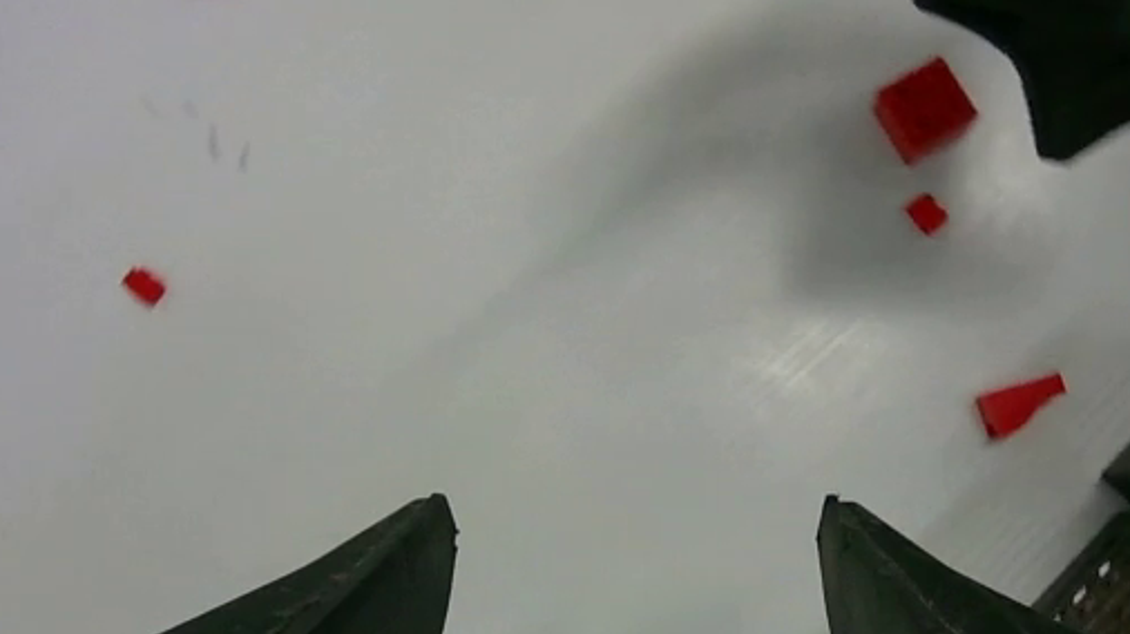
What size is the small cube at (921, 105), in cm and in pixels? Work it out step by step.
Actual span: about 3.4 cm
Edges: (904, 77), (946, 146)
Span in the image = sqrt((946 - 904)^2 + (146 - 77)^2) = 81 px
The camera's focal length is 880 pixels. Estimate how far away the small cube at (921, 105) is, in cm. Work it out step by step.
Distance = focal length * actual span / span in the image = 880 * 3.4 / 81 = 36.9 cm
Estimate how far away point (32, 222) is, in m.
0.414
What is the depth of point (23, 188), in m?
0.416
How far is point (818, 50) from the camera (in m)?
0.391
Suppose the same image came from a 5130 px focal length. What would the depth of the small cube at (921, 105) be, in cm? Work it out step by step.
Distance = focal length * actual span / span in the image = 5130 * 3.4 / 81 = 215.3 cm
